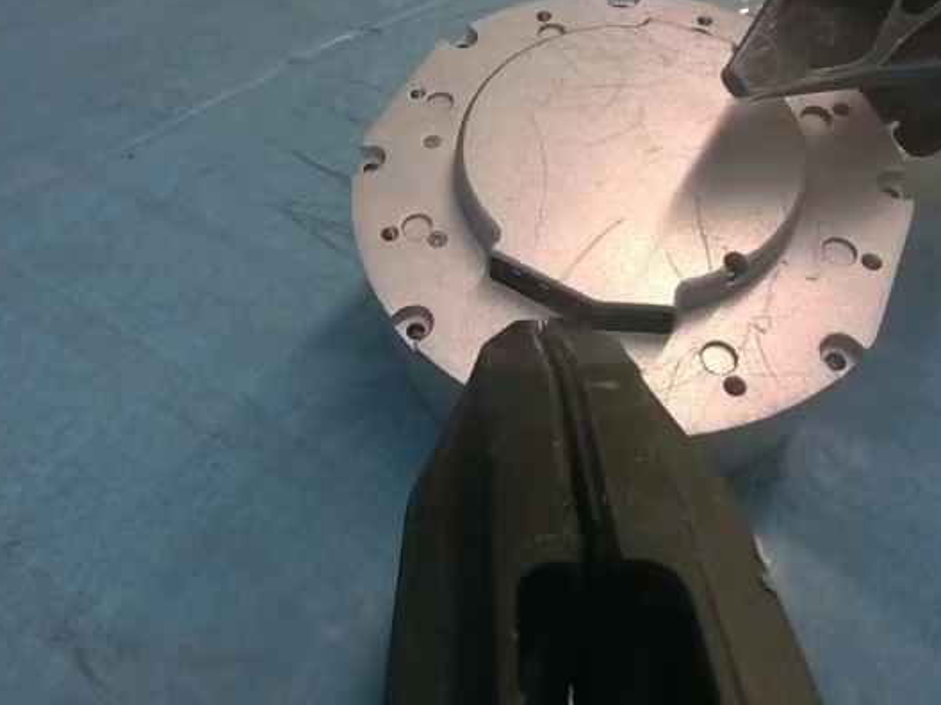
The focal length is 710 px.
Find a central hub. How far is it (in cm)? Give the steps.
Location: (628, 189)
Edges: (467, 114), (788, 226)
Size in the image = √((788 − 467)² + (226 − 114)²) = 340 px
Physical size ≈ 5.7 cm
Depth = focal length × physical size ÷ size in the image = 710 × 5.7 ÷ 340 = 11.9 cm
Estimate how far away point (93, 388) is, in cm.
13.5
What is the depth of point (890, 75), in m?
0.12
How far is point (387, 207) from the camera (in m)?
0.12
